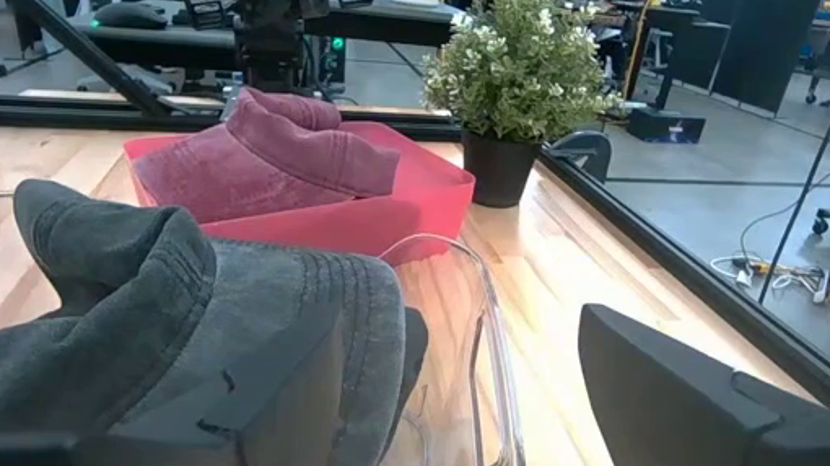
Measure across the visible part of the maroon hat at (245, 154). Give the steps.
Actual size ~ 16.4 cm
Edges: (136, 171), (356, 137)
Apparent size = sqrt((356 - 136)**2 + (171 - 137)**2) = 223 px
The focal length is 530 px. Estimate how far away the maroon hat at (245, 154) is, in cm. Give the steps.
Distance from the camera = focal length * actual size / apparent size = 530 * 16.4 / 223 = 39.0 cm
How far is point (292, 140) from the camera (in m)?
0.40
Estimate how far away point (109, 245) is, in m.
0.20
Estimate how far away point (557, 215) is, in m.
0.58
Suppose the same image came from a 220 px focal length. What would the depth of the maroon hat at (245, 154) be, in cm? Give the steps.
Distance from the camera = focal length * actual size / apparent size = 220 * 16.4 / 223 = 16.2 cm
